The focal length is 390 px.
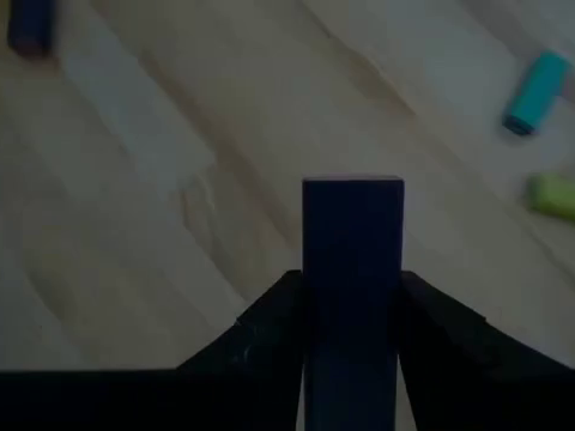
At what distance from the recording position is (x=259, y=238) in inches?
10.31

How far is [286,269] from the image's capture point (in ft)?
0.839

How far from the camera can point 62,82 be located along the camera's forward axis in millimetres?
297

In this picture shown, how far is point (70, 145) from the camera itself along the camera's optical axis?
0.281 metres

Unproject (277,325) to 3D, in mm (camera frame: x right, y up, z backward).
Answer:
(-2, -20, -71)

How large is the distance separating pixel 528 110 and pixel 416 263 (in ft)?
0.491

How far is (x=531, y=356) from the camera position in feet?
0.193

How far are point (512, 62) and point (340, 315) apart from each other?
31.7cm

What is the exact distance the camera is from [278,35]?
0.314m

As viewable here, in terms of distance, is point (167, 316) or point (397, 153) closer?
point (167, 316)

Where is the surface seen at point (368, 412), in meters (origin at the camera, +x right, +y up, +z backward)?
(0.021, -0.051, -0.098)

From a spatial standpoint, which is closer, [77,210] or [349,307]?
[349,307]

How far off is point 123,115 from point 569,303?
339mm

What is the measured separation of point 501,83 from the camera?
305 millimetres

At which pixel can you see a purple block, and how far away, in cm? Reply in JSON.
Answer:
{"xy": [353, 240], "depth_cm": 9.3}

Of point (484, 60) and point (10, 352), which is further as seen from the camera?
point (484, 60)

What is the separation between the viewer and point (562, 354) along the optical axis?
24.0 centimetres

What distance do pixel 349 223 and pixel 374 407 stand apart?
0.048 meters
